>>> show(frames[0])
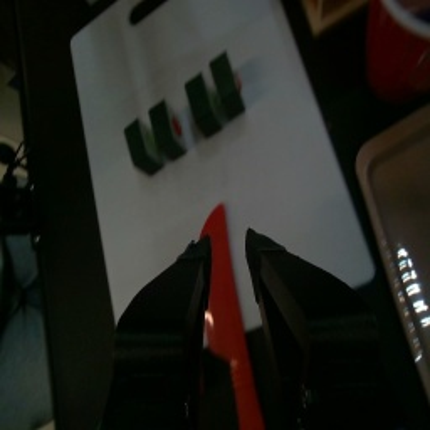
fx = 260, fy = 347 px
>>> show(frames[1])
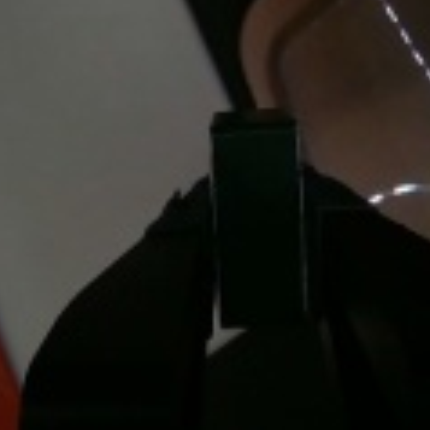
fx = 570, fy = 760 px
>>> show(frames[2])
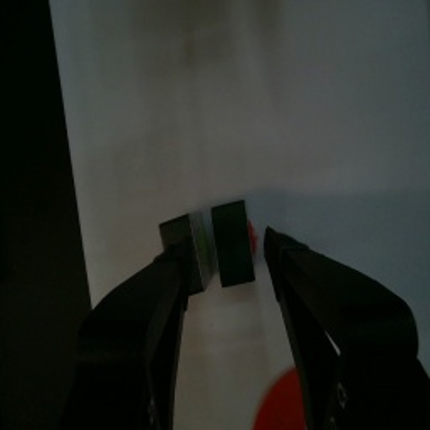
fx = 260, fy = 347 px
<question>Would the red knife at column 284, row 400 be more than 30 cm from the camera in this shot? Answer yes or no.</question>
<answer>No</answer>
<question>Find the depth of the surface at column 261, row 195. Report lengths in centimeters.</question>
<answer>About 18.1 cm</answer>
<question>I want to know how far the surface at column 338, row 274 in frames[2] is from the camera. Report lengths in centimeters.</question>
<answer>About 9.1 cm</answer>
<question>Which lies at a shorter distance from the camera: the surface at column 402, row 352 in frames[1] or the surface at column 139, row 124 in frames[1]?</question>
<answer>The surface at column 402, row 352 in frames[1]</answer>
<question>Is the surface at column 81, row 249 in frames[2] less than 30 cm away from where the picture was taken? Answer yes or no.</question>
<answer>Yes</answer>
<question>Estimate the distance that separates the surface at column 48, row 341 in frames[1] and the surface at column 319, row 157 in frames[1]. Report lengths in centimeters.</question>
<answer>About 16.4 cm</answer>
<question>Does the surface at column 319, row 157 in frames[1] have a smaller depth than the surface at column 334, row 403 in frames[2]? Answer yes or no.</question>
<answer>No</answer>
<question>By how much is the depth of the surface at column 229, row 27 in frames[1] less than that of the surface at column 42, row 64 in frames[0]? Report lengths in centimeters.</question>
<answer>16.4 cm</answer>
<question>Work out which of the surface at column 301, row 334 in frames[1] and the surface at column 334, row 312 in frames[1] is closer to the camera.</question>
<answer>The surface at column 334, row 312 in frames[1]</answer>
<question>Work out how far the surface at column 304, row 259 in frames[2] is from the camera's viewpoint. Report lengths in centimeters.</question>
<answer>About 10.5 cm</answer>
